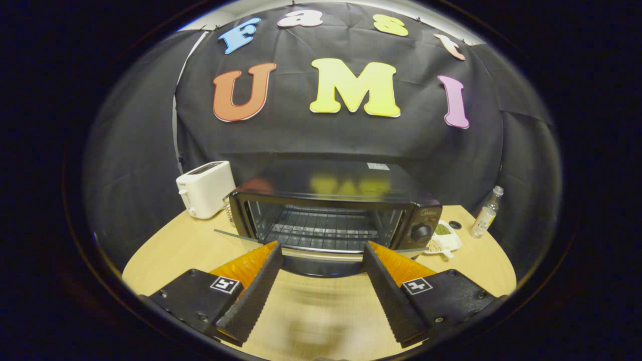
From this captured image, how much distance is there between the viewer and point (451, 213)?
1.511 feet

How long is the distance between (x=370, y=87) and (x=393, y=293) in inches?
27.09

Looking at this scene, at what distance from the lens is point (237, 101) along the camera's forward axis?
1.748 feet

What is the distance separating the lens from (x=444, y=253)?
29.2cm

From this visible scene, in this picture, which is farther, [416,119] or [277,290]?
[416,119]

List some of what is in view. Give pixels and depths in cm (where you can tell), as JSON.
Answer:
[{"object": "small clear bottle", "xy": [485, 213]}, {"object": "wire rack", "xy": [321, 233]}, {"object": "round wooden table", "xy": [170, 250]}, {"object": "small white dish", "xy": [444, 239], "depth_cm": 32.5}, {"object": "white toaster", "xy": [205, 188], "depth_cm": 40.4}, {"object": "black toaster oven", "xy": [336, 200], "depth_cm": 21.0}]

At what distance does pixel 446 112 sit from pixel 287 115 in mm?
687

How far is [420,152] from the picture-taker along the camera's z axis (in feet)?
1.901

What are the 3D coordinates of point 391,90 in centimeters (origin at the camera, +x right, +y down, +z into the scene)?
(26.5, -42.8, 50.6)

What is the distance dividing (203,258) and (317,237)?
0.993 feet

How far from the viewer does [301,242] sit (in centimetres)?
31.9

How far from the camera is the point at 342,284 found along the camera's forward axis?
0.258 metres

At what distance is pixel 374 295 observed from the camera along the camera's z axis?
222 mm

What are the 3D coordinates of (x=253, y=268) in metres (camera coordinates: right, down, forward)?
(-0.052, 0.071, 0.092)

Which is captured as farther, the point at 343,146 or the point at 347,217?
the point at 343,146

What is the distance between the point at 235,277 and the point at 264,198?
0.158 metres

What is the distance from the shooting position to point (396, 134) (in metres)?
0.565

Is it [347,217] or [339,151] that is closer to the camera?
[347,217]
